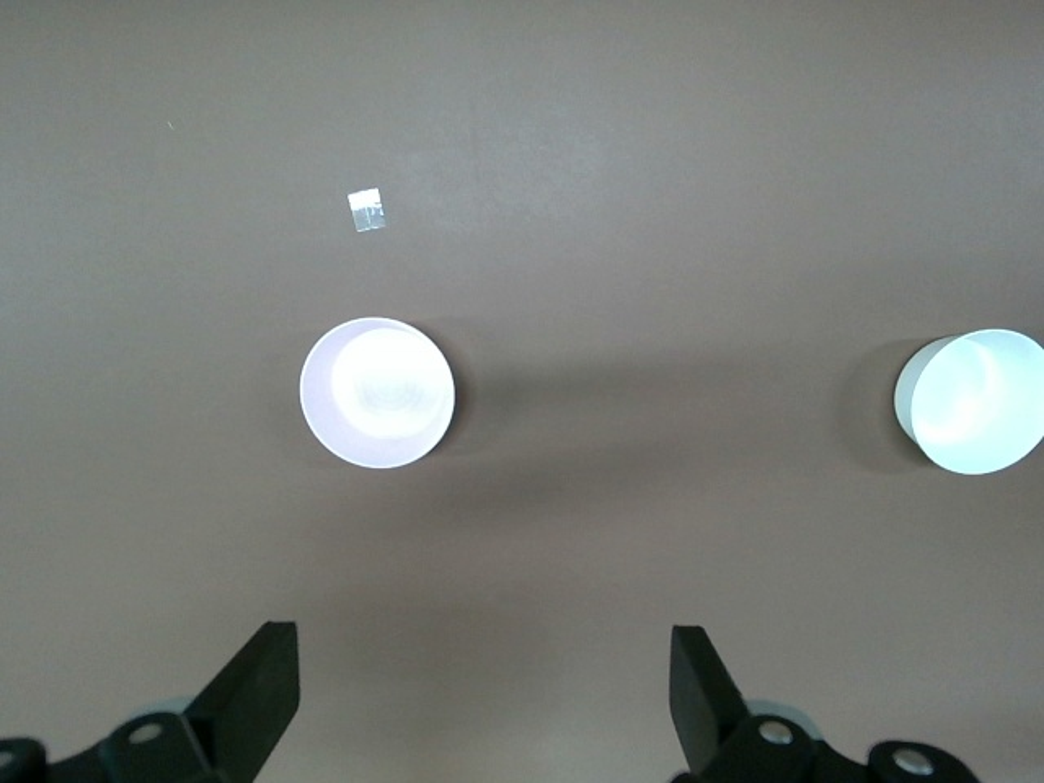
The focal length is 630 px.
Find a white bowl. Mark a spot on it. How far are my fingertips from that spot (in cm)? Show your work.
Where the fingertips would meet: pixel (487, 637), depth ≈ 16.4 cm
White bowl: pixel (376, 376), depth ≈ 52.3 cm
Ahead = object depth - fingertip depth = 52.3 - 16.4 = 35.9 cm
Right of the fingertips ≈ -11.4 cm
Down from the fingertips ≈ -8.1 cm
Distance = √(ahead² + right² + down²) = √(35.9² + (-11.4)² + (-8.1)²) = 38.5 cm
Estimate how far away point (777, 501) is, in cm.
55.7
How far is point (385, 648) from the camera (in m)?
0.584
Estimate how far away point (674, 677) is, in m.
0.145
